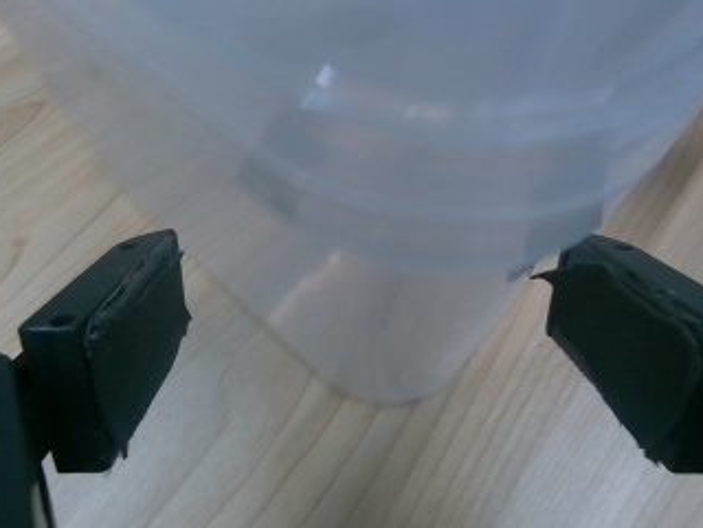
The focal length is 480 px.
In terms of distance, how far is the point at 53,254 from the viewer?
0.169 meters

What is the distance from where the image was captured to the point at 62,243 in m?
0.172

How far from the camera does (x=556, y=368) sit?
150 millimetres

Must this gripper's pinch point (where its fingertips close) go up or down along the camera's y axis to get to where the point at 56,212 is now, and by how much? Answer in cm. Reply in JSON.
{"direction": "up", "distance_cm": 2.2}

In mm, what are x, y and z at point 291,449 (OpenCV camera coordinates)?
(-17, 53, 136)

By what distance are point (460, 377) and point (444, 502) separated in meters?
0.036

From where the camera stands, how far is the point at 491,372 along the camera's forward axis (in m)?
0.149

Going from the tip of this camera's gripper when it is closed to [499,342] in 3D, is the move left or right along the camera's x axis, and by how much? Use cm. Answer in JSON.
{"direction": "right", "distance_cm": 4.2}

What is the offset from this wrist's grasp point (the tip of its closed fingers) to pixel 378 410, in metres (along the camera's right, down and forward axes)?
(0.003, 0.041, 0.030)

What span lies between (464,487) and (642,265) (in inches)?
3.12

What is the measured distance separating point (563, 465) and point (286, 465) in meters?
0.078

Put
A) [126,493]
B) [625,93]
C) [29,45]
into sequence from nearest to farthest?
[126,493] → [625,93] → [29,45]

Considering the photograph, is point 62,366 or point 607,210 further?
point 607,210

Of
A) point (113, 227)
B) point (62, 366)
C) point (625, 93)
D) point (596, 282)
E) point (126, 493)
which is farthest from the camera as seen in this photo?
point (625, 93)

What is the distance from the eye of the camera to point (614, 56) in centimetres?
21.3

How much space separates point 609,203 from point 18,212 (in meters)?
0.226

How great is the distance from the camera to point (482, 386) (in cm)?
14.6

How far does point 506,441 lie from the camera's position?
0.139 m

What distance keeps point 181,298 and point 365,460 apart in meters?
0.073

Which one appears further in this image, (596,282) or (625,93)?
(625,93)

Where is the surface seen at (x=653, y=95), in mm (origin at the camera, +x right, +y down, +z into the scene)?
(127, -71, 205)

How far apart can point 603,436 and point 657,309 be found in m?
0.080

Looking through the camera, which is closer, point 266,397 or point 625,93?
point 266,397

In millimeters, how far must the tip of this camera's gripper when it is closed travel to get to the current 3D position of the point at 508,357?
65

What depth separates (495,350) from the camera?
15.2 centimetres

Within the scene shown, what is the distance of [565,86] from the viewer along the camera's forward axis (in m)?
0.203

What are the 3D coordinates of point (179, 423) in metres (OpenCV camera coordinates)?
(-0.051, 0.047, 0.139)
